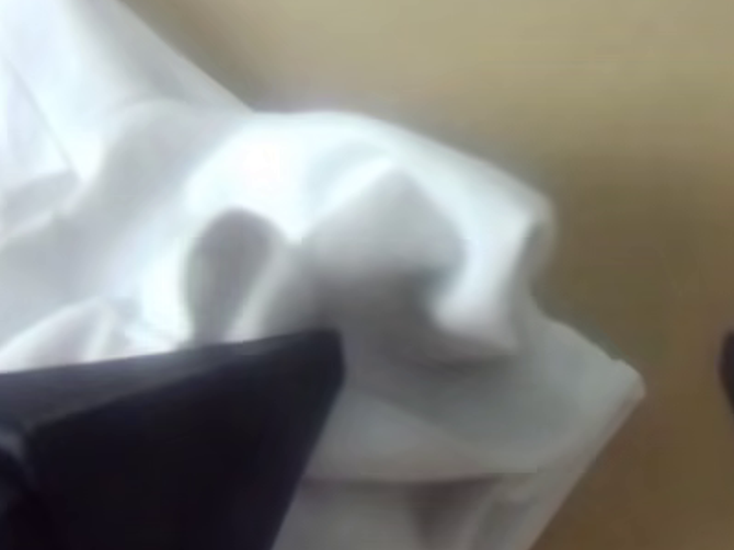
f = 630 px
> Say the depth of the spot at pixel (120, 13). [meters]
around 0.234 meters
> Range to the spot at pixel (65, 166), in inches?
around 7.6 inches
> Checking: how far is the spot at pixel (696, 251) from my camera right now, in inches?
around 6.4 inches
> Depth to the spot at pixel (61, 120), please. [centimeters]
around 21.7 centimeters
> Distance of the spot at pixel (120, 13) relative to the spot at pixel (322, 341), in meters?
around 0.196 meters
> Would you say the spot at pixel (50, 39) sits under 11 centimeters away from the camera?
no
